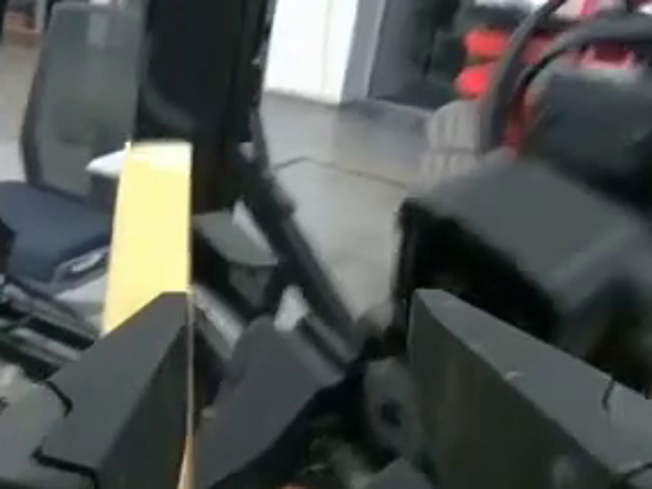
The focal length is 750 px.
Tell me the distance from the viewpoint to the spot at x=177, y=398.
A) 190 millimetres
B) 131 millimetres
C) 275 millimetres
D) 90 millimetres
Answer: D)
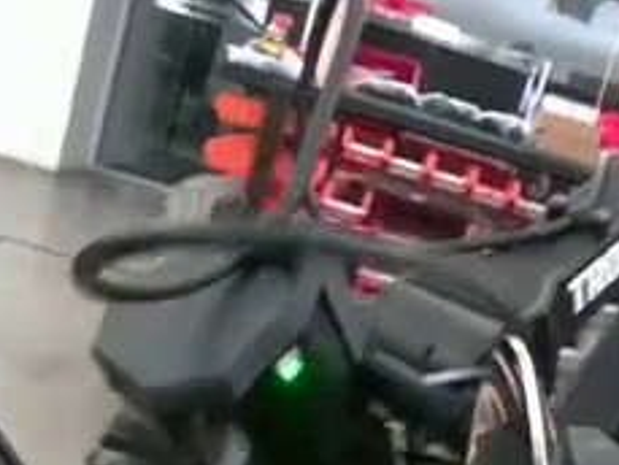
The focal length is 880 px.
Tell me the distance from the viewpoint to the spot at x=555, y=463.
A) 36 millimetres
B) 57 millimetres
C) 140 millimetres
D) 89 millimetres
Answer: D)
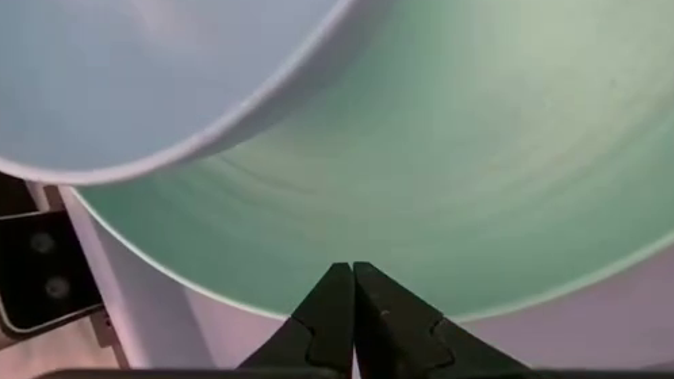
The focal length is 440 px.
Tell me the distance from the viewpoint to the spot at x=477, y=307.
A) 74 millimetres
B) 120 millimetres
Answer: B)
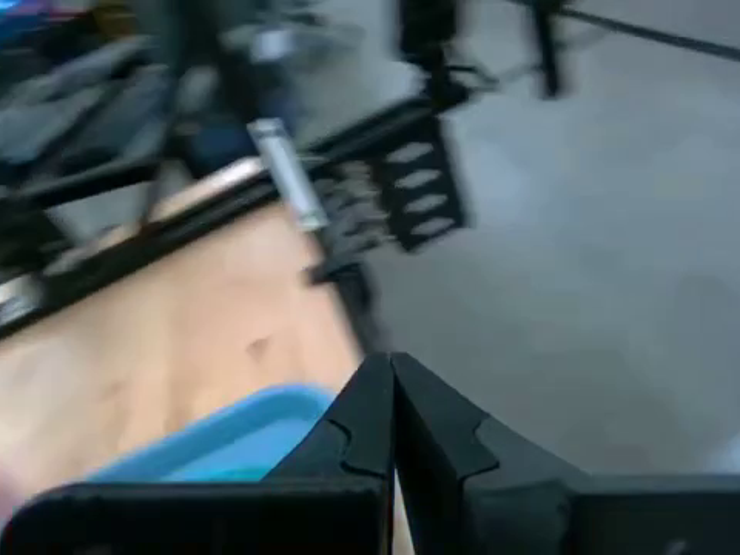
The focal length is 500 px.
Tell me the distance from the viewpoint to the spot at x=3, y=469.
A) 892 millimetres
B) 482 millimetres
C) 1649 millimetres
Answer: B)
